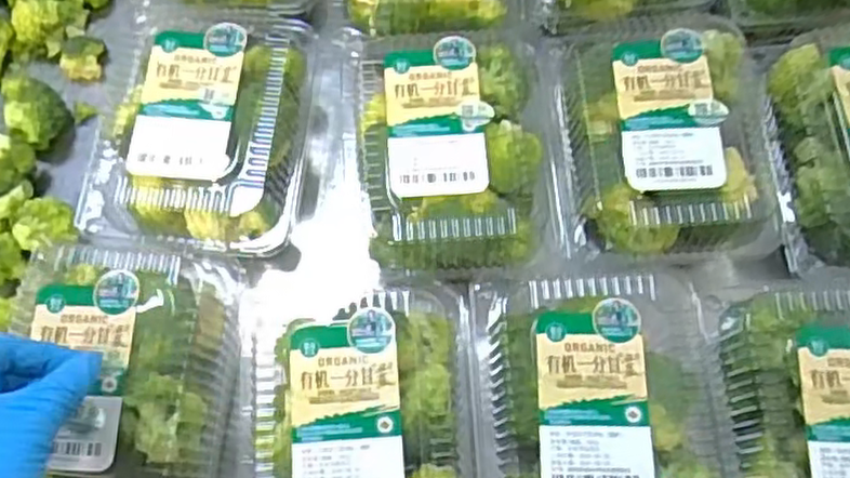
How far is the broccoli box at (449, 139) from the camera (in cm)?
50.3
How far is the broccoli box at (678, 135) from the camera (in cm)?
51.6
